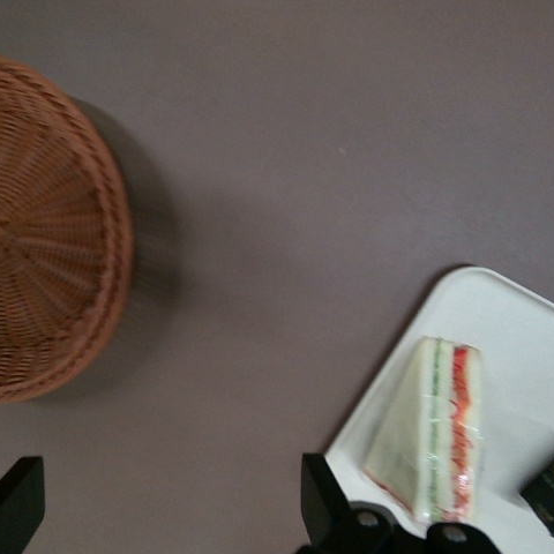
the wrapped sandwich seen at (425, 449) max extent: 0.142 meters
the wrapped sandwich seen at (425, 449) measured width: 0.079 meters
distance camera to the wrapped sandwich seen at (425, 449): 0.347 meters
